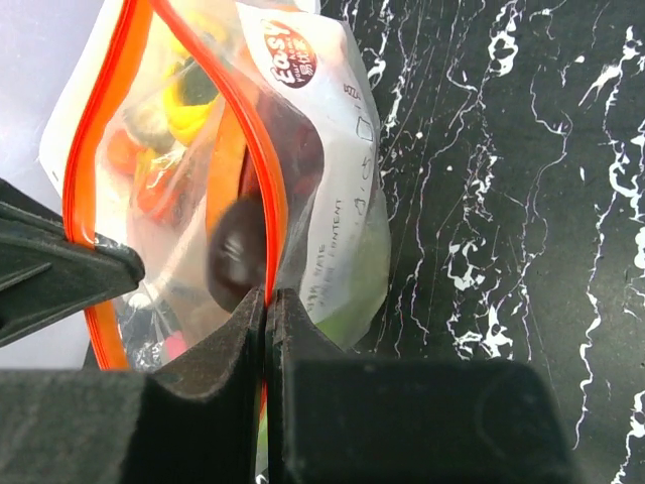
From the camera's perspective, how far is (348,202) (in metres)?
0.157

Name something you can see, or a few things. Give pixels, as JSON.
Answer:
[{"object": "dark purple-red eggplant", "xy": [239, 253]}]

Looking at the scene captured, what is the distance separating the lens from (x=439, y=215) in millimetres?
395

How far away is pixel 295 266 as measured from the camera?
0.145 meters

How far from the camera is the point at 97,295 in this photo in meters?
0.182

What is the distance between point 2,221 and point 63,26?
2.027 ft

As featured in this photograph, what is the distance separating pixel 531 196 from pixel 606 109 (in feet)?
0.262

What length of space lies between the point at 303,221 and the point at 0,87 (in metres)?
0.653

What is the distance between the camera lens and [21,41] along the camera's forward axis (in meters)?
0.590

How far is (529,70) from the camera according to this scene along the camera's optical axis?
14.88 inches

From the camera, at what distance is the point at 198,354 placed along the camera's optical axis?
8.8 cm

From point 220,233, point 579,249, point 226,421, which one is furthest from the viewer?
point 579,249

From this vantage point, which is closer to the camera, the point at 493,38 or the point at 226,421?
the point at 226,421

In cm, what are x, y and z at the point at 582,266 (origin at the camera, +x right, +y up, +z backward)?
(18.5, -1.8, -32.4)

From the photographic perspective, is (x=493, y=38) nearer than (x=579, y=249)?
No

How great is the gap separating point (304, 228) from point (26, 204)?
0.421ft

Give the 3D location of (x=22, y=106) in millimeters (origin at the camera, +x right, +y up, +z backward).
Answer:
(-436, 197, -603)

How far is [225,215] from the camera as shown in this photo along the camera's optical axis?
173mm
